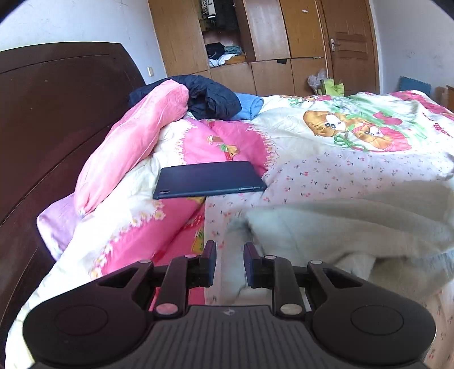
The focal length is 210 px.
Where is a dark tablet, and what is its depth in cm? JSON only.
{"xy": [223, 177], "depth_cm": 48.3}
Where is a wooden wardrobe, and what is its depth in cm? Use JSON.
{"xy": [286, 39], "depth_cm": 160.3}
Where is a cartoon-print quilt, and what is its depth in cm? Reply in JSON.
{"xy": [388, 149], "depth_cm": 47.3}
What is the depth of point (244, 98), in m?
0.80
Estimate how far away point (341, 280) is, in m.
0.08
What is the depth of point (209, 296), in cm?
22.4
